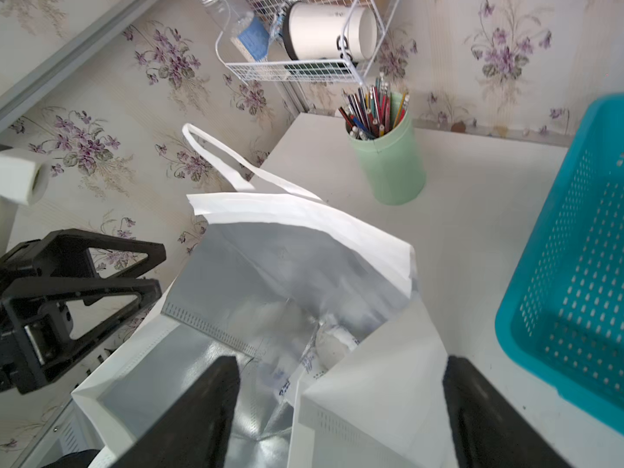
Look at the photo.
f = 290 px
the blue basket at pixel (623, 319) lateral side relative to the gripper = right
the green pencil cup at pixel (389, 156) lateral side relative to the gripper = right
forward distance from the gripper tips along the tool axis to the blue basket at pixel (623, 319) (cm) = 18.3
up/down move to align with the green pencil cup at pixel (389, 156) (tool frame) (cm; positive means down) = 4.8
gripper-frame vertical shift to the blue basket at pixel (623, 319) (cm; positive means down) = 16.7
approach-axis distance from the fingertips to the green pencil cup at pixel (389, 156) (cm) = 36.8
